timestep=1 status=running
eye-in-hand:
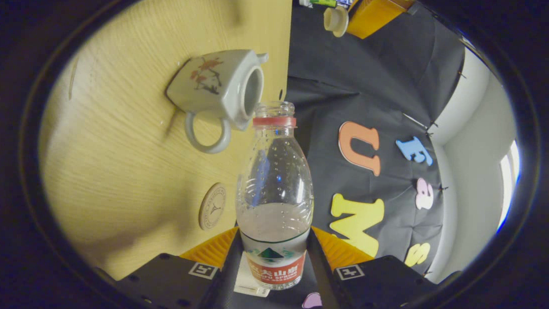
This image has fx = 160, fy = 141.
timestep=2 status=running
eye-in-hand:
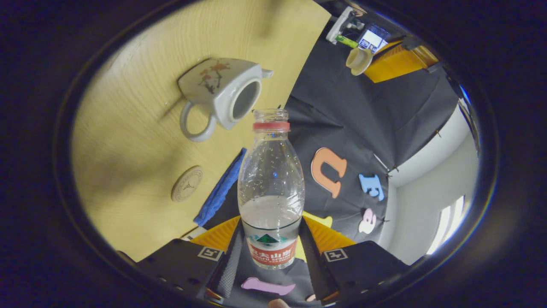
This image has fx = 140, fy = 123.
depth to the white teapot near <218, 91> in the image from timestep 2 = 4.4 inches
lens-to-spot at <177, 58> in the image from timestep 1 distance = 5.0 inches
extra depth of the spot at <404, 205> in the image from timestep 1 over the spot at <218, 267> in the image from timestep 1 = 24.3 inches
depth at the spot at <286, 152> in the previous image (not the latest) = 4.3 inches
